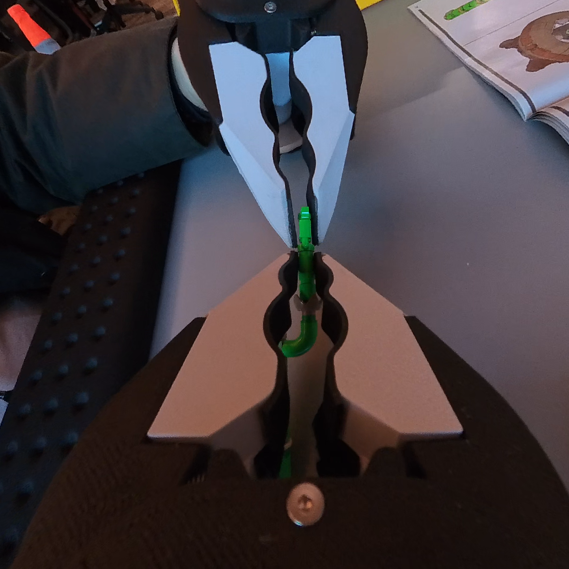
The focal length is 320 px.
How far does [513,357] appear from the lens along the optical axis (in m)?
0.136

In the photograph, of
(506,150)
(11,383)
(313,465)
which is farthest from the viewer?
(11,383)

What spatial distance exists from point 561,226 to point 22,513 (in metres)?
0.318

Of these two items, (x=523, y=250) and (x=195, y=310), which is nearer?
(x=523, y=250)

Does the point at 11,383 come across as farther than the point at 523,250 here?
Yes

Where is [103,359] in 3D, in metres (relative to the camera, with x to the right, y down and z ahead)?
(-0.111, 0.047, 0.209)

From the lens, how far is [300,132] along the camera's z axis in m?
0.198

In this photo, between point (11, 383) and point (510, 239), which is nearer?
point (510, 239)

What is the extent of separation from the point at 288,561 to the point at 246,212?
0.751 feet

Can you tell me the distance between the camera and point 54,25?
217.5 centimetres

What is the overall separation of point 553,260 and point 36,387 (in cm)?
31.2

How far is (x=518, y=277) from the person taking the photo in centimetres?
14.9

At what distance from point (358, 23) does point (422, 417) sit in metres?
0.182

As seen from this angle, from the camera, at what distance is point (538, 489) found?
0.052 metres

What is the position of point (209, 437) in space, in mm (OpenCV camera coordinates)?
(-14, 31, 65)

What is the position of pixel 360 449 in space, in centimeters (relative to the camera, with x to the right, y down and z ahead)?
(1.8, 3.8, 7.1)

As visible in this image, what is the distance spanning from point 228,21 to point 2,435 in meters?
0.271

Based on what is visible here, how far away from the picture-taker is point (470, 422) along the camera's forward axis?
0.063m

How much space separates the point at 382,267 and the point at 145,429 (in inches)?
5.87

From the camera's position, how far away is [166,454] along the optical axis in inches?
2.50

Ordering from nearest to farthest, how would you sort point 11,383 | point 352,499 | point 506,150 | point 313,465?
point 352,499
point 313,465
point 506,150
point 11,383

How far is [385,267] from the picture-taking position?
0.182 meters

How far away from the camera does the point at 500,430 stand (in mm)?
61
